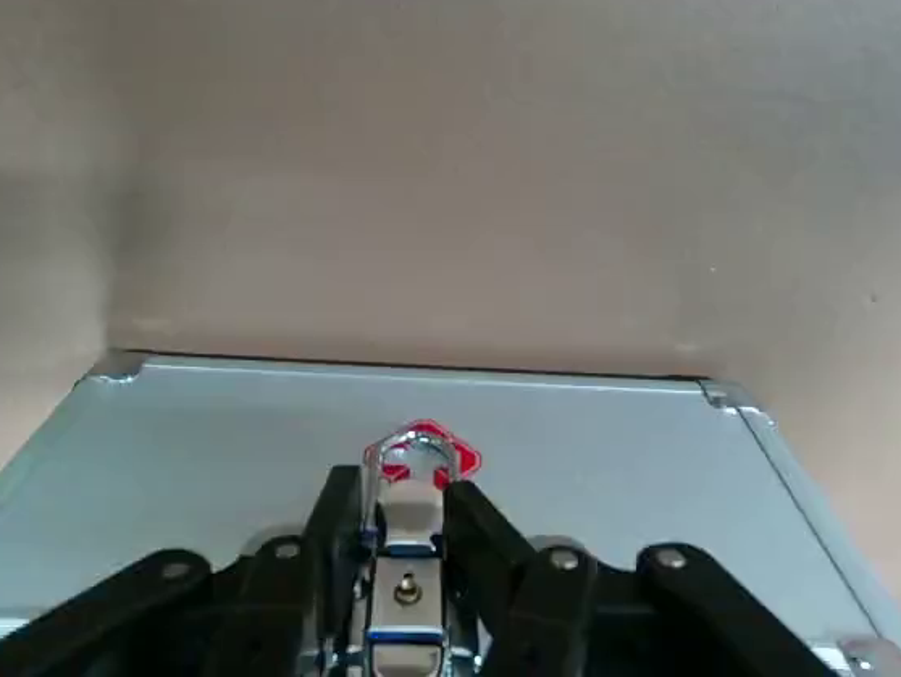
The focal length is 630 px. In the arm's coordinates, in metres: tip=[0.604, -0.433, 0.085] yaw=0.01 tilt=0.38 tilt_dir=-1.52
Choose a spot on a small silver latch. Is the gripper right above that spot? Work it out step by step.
Small silver latch: pixel (407, 540)
Spot straight below the gripper: (412, 501)
Gap right in the picture ≈ 0.000 m
Gap up in the picture ≈ -0.003 m
Picture right, in the arm's axes = (cos(yaw), sin(yaw)) = (cos(0.01), sin(0.01)) = (1.000, 0.010)
Picture up, in the arm's axes = (-sin(yaw), cos(yaw)) = (-0.010, 1.000)
Move = gap right × picture right + gap up × picture up = 0.000 × (1.000, 0.010) + (-0.003) × (-0.010, 1.000) = (0.000, -0.003) m
New position = tip + move = (0.604, -0.433) + (0.000, -0.003) = (0.604, -0.436) m
Length of the move = √(0.000² + (-0.003)²) = 0.003 m
Lined up (within 0.02 m)? 0.003 < 0.02, so yes
